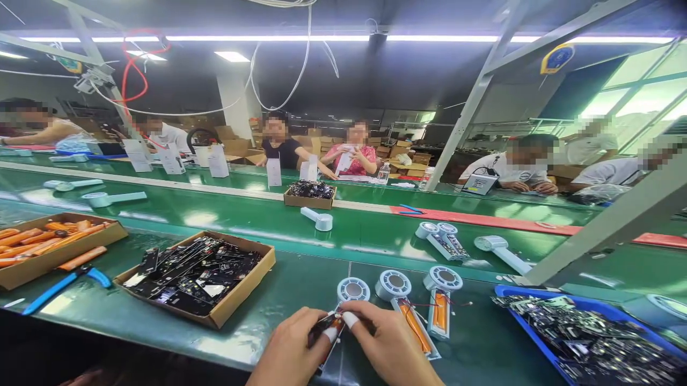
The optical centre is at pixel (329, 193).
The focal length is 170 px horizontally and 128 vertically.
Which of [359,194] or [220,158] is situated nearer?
[220,158]

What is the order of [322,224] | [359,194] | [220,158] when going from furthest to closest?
[359,194] > [220,158] > [322,224]

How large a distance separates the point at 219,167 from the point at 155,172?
64.5 centimetres

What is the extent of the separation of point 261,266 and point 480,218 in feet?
3.08

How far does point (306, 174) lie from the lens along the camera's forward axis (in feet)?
2.83

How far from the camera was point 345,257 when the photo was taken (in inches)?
17.76

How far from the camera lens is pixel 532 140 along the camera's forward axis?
1.04 meters

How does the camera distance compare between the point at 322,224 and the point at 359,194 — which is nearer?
the point at 322,224

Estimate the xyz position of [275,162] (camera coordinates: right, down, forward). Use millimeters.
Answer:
(-288, -220, 905)

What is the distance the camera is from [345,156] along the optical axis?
3.529ft

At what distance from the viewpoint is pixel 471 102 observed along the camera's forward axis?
747 mm

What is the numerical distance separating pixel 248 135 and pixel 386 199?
5.60 metres

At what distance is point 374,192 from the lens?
123.3 centimetres

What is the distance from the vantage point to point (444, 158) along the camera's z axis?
913mm

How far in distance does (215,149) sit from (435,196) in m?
1.48

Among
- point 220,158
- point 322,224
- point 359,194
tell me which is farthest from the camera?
point 359,194

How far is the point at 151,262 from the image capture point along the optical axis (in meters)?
0.33

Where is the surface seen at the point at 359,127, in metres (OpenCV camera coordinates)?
(0.229, -0.660, 1.272)

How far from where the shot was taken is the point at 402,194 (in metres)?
1.18

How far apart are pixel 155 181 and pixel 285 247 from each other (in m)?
0.97

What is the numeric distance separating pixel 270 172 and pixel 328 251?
0.65m

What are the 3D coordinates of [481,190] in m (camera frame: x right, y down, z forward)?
(0.989, -0.028, 1.095)

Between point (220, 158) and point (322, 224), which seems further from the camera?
point (220, 158)
